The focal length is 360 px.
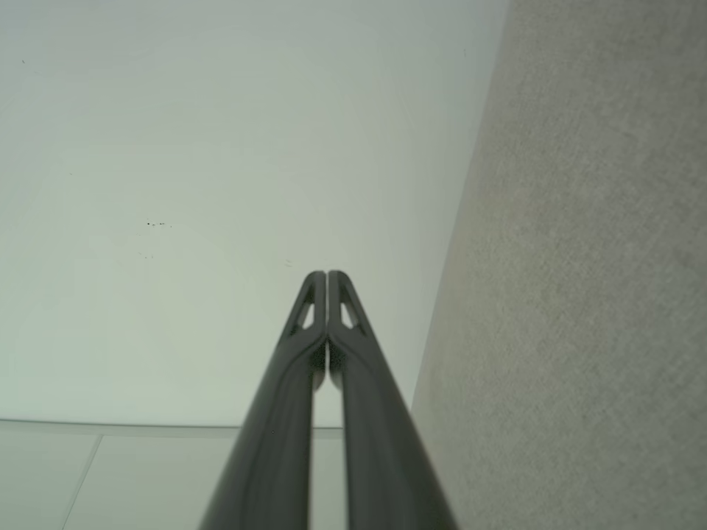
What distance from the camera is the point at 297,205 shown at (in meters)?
0.647

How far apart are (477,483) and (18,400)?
50.63 inches

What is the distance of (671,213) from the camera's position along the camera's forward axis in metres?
0.151

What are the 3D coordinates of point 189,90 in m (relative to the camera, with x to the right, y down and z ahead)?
(-0.252, -0.270, 0.526)

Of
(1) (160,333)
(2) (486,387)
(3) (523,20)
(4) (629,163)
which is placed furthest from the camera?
(1) (160,333)

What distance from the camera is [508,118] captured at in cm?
28.2

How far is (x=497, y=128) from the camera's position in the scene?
300mm

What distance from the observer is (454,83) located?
0.540 metres

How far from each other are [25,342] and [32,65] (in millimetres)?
695

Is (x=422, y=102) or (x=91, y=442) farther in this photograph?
(x=91, y=442)

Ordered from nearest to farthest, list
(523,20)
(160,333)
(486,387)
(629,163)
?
(629,163) < (523,20) < (486,387) < (160,333)

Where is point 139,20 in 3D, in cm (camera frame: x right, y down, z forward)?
(-30.4, -35.0, 47.1)

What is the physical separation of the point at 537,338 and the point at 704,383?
10.2 cm

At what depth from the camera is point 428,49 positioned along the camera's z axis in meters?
0.512

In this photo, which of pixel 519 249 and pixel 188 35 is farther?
pixel 188 35

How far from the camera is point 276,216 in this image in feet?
2.159

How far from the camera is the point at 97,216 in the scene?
2.100ft

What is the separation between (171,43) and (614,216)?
580mm

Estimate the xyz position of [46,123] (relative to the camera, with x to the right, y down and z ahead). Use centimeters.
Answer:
(-51.2, -23.7, 54.0)

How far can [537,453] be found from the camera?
24.3 centimetres

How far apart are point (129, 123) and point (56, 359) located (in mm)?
681

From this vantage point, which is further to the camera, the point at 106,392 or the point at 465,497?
the point at 106,392

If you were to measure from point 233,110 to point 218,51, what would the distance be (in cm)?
8.3
